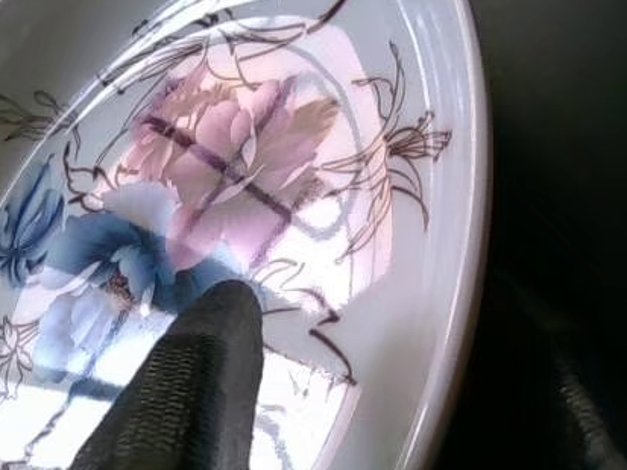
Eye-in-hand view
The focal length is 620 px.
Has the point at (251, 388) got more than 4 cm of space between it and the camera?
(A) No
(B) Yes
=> B
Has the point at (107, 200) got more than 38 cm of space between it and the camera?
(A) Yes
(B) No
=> B
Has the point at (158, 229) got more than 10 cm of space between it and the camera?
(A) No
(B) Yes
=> B
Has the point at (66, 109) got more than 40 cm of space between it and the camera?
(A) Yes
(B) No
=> B
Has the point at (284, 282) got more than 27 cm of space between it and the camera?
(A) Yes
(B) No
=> B
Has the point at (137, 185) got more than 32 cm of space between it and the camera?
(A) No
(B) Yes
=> A
